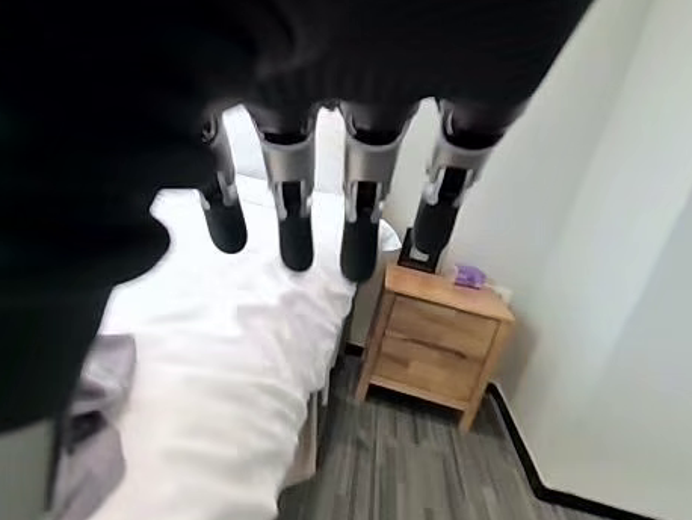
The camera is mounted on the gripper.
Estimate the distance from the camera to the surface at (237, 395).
0.45 metres
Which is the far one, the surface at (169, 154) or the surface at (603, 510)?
the surface at (603, 510)
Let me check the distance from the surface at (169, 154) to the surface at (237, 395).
0.42 metres
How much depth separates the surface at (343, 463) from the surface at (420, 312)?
0.36 metres
